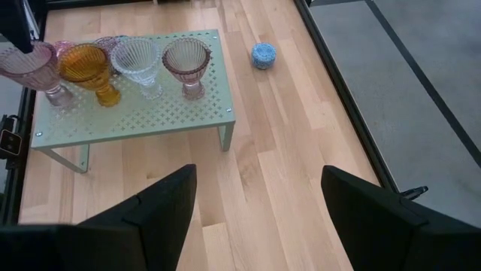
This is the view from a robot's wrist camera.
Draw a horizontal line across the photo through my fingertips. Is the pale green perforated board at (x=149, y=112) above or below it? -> above
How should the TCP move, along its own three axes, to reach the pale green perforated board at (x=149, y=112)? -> left: 16.0 cm; down: 5.1 cm; forward: 29.8 cm
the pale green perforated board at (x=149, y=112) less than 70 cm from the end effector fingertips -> yes
